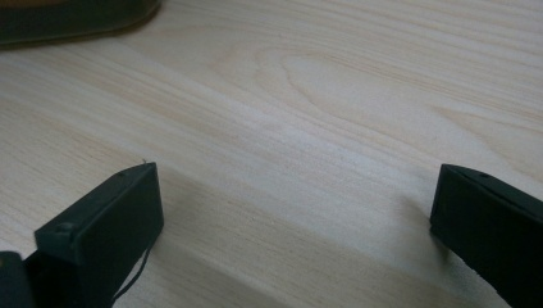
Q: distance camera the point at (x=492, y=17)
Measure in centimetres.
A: 15 cm
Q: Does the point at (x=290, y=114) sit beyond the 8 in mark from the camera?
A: no
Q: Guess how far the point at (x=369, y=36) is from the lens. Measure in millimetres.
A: 139 mm
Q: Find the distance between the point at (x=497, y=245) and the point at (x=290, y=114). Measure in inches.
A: 3 in
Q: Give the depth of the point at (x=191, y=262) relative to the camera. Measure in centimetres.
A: 9 cm
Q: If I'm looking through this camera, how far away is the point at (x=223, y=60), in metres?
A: 0.13 m
